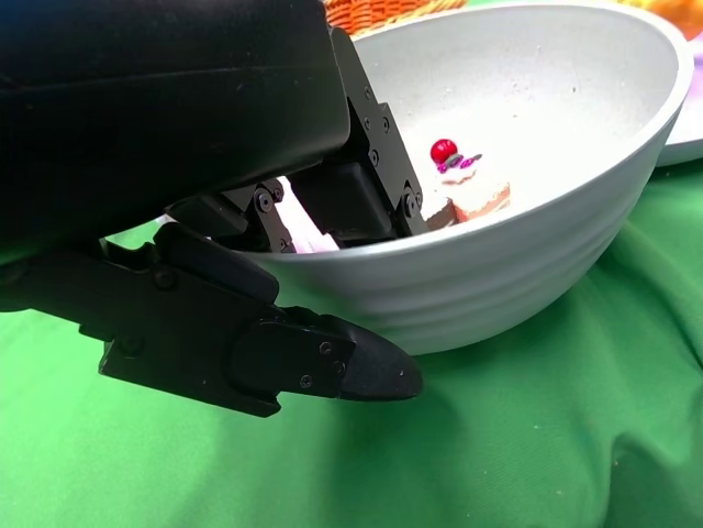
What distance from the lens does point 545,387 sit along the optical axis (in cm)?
16.3

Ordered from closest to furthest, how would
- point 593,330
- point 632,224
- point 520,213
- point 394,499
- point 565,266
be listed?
1. point 520,213
2. point 565,266
3. point 394,499
4. point 593,330
5. point 632,224

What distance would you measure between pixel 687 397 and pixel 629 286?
0.169ft

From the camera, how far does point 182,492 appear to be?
174mm

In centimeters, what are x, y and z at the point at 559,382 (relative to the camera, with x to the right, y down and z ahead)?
(7.6, 4.4, 16.3)

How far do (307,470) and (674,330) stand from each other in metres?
0.152

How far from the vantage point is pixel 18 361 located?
262 mm

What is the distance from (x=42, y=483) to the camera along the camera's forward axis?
0.641 feet

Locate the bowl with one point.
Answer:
(516, 264)

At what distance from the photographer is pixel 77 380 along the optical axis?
0.782 ft

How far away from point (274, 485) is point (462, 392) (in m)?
0.082

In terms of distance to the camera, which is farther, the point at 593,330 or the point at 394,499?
the point at 593,330

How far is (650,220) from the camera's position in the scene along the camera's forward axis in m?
0.209

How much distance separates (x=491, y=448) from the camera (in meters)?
0.153

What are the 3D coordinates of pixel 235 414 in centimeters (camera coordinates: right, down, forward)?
(-5.6, 6.7, 19.5)

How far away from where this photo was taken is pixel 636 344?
0.165 m

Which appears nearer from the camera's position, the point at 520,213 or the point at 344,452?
the point at 520,213

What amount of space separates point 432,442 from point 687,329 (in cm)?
10.6
